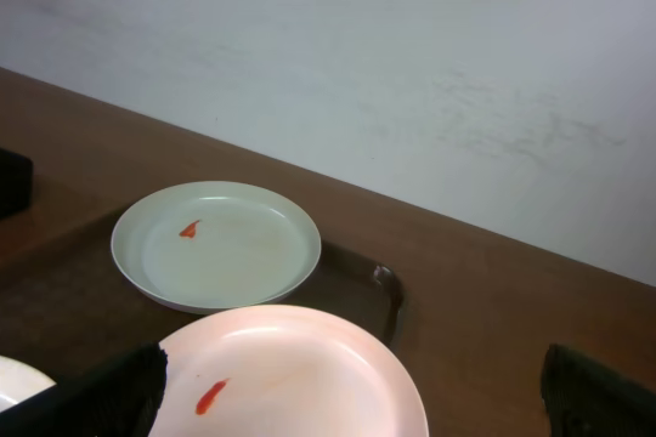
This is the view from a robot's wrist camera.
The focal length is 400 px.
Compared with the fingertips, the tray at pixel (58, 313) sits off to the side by 22 centimeters to the left.
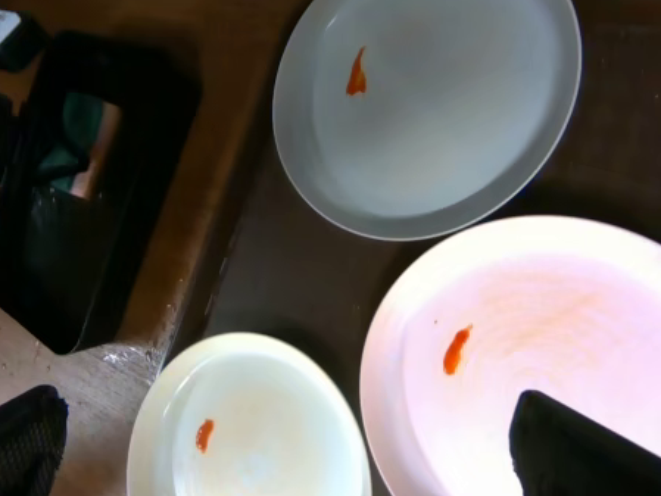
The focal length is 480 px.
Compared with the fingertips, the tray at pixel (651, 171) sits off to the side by 19 centimeters to the right.
